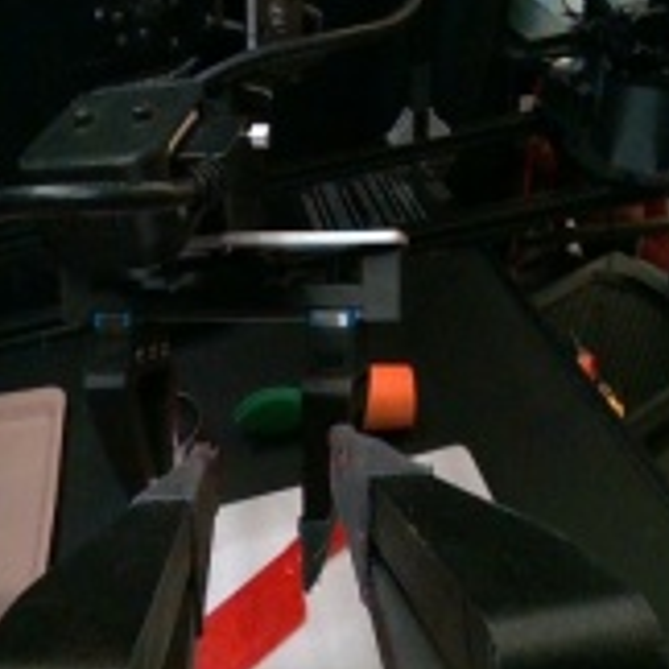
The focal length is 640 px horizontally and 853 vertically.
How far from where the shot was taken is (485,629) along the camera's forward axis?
0.07 m

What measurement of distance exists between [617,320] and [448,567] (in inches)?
28.21

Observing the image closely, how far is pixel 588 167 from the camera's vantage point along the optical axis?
0.61 m

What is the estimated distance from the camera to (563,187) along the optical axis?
2.056 feet

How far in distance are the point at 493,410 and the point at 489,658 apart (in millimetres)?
377

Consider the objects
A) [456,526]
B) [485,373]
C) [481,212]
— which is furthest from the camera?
[481,212]

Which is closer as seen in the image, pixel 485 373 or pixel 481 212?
pixel 485 373

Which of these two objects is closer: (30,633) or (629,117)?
(30,633)

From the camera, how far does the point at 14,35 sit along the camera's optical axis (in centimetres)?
57.5

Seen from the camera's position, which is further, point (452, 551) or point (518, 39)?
point (518, 39)

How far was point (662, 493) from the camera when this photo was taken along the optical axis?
388 millimetres

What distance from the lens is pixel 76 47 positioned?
594 millimetres

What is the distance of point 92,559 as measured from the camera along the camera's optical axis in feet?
0.30

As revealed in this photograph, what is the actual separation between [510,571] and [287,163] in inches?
25.09

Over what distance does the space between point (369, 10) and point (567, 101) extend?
21.2 centimetres

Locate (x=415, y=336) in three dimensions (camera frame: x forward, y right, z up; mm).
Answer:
(499, 60, -2)

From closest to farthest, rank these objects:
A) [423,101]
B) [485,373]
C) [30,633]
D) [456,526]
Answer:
[30,633] < [456,526] < [485,373] < [423,101]

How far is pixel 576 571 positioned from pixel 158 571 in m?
0.06

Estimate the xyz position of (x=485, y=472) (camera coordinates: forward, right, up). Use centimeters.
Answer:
(40.4, 9.2, -6.4)

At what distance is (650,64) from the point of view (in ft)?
1.90

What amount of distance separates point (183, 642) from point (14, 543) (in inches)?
12.95

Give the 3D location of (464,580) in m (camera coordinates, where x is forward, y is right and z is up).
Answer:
(0.084, 0.017, -0.024)

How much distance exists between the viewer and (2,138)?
2.002 feet
